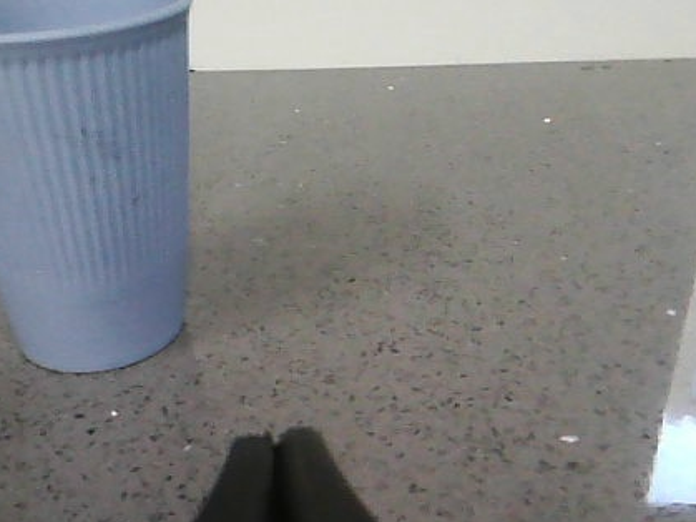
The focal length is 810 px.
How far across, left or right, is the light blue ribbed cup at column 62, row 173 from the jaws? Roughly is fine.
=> left 6cm
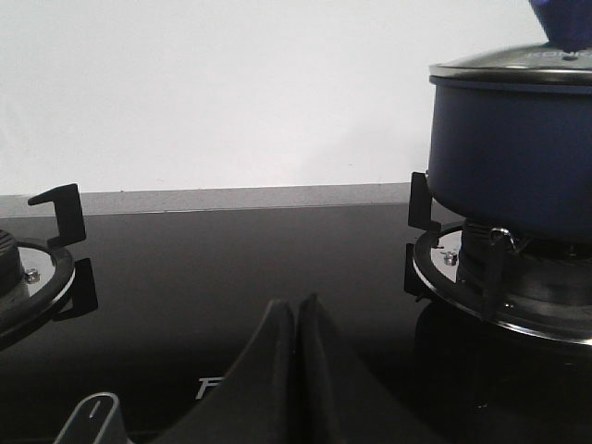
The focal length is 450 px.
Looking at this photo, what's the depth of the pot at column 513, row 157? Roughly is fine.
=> about 25cm
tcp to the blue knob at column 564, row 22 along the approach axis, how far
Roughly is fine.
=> about 19cm
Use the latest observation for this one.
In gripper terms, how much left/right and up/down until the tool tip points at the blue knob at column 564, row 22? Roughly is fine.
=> right 16cm, up 8cm
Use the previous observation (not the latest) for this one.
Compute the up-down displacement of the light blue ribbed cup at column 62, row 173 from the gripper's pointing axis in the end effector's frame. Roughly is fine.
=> up 2cm
